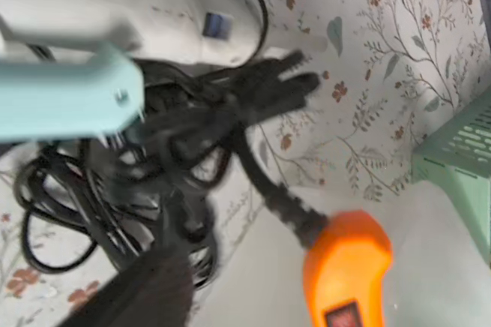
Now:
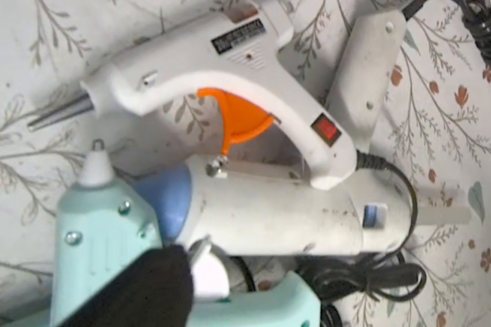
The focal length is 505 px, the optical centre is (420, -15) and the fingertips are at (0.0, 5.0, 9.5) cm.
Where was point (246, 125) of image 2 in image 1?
out of view
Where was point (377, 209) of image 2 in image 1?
[222, 19]
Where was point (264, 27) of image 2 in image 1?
out of view
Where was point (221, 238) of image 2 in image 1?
[8, 15]
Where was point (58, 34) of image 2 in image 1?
out of view
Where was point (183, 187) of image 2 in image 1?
out of view
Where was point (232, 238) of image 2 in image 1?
[25, 18]
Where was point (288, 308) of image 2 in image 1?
[96, 77]
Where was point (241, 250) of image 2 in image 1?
[36, 32]
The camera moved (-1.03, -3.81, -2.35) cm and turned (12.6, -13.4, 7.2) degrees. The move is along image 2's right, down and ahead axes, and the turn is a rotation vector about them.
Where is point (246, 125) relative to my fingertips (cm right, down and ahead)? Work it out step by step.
Match in image 1: out of view, so can't triangulate
Depth ~ 26.2 cm
Right of the camera ~ -9.1 cm
Down from the camera ~ 6.8 cm
From the fingertips = (right, down, depth) - fingertips = (-9.1, 6.8, 26.2) - (0.0, 5.0, 9.5) = (-9.1, 1.8, 16.7) cm
Between the fingers? no
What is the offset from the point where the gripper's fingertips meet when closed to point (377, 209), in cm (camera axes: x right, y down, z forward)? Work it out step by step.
Match in image 1: (222, 19)
Lens distortion: small, but non-square pixels can throw off triangulation
Depth ~ 30.9 cm
Right of the camera ~ -2.6 cm
Down from the camera ~ 12.8 cm
From the fingertips = (right, down, depth) - fingertips = (-2.6, 12.8, 30.9) - (0.0, 5.0, 9.5) = (-2.6, 7.8, 21.4) cm
Between the fingers? no
